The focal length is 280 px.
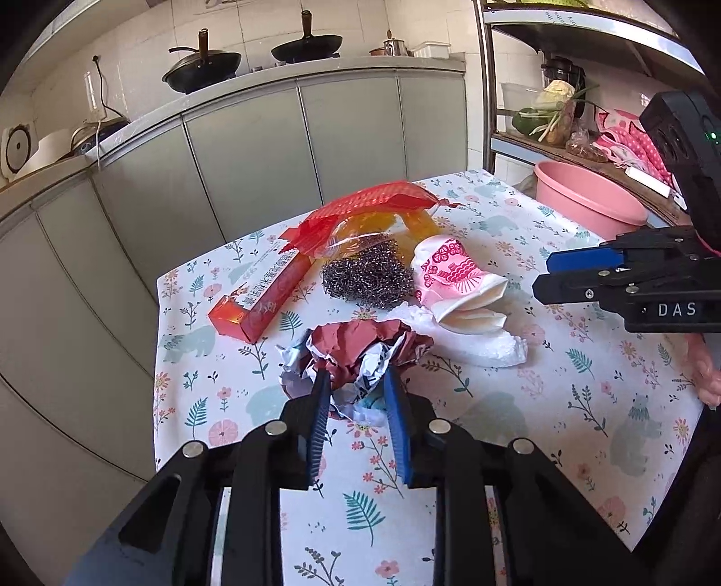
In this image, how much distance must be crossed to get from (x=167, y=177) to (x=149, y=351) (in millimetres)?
581

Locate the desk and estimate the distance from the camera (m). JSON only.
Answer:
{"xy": [563, 406], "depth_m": 0.133}

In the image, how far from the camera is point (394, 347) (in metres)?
0.131

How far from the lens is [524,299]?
206 millimetres

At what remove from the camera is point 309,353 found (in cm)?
15.0

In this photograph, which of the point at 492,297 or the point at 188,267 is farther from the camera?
the point at 188,267

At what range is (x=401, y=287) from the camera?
0.657 ft

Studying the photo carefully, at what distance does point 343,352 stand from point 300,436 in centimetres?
6.5

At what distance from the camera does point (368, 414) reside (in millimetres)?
143

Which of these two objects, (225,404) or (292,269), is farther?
(292,269)

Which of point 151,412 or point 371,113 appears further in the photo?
point 371,113

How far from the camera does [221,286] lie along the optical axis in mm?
270

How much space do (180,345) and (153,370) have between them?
0.738 metres

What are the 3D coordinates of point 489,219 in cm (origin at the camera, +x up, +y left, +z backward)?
(10.8, -16.2, -30.6)

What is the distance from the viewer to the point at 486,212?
1.040 ft

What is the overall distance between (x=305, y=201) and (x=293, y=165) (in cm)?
15.5

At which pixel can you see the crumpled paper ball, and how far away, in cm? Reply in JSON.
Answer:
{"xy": [356, 356], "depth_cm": 13.4}

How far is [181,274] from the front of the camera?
286mm

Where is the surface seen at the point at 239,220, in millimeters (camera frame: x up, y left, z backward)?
(313, 430, -903)
